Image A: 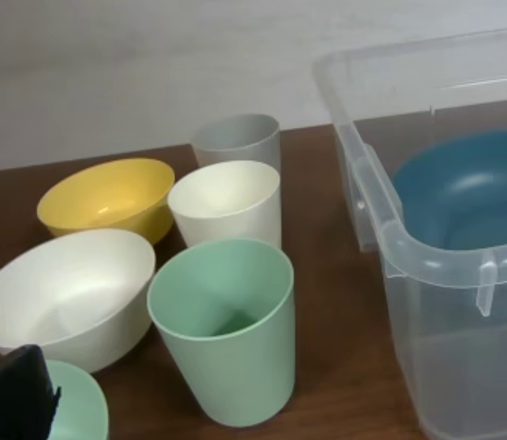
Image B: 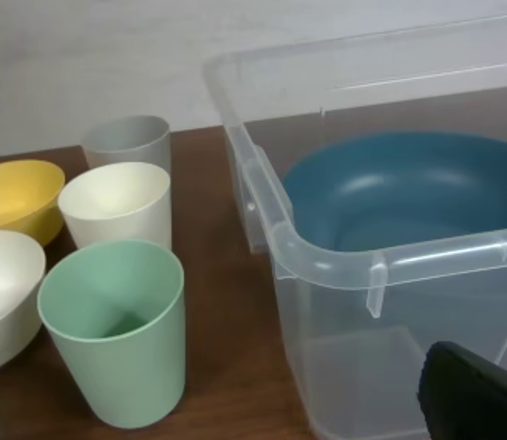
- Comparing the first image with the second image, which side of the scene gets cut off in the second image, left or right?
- Left
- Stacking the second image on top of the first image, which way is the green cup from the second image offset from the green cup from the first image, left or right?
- Left
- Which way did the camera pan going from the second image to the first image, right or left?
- Left
